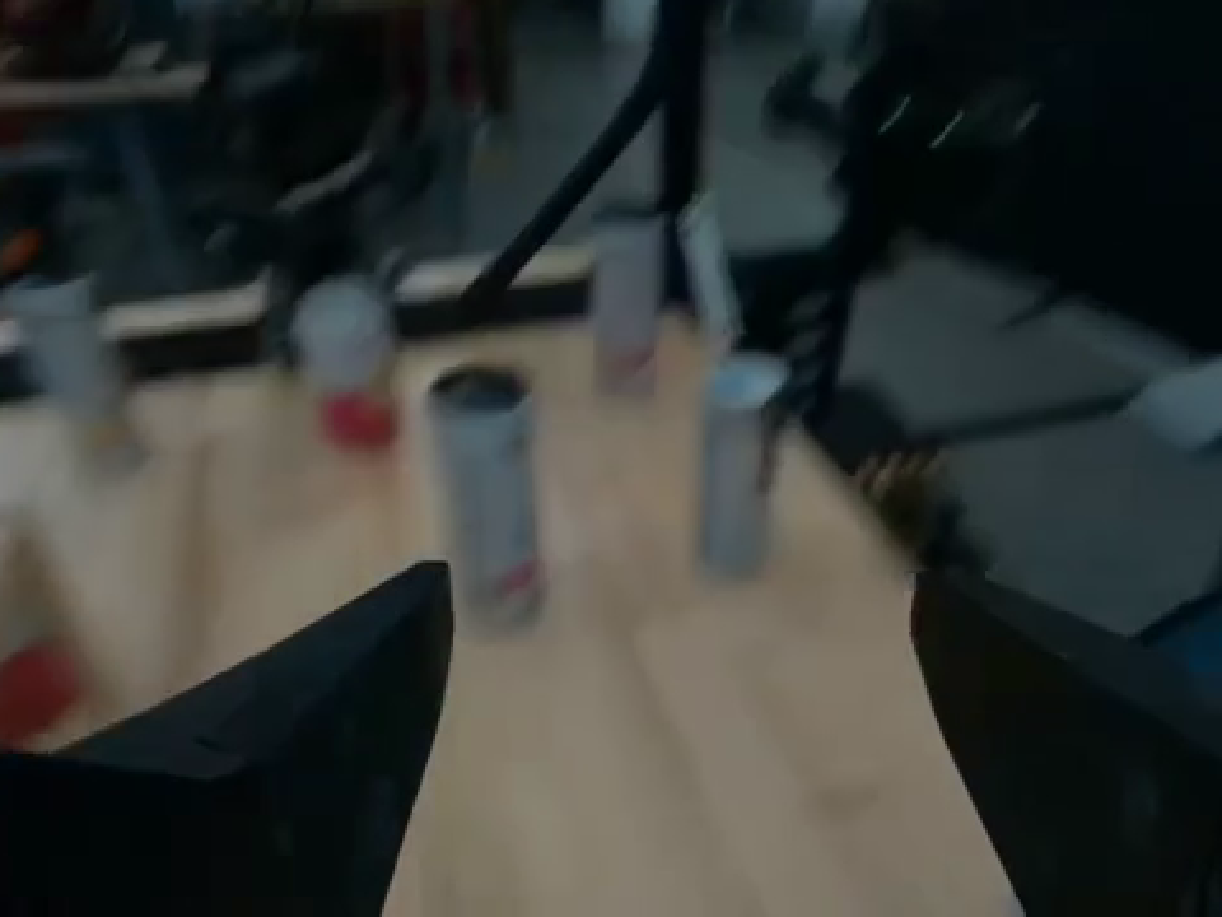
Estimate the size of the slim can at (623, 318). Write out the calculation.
Actual size ≈ 15.7 cm
Opposite edges: (619, 394), (630, 213)
Apparent size = √((630 - 619)² + (394 - 213)²) = 181 px
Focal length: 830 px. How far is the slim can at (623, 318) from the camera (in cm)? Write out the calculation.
Depth = focal length × actual size / apparent size = 830 × 15.7 / 181 = 72.0 cm
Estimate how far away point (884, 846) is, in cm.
39.9
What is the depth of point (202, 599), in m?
0.537
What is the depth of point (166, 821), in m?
0.049
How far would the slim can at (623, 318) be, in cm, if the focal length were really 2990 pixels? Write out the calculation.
Depth = focal length × actual size / apparent size = 2990 × 15.7 / 181 = 259.4 cm
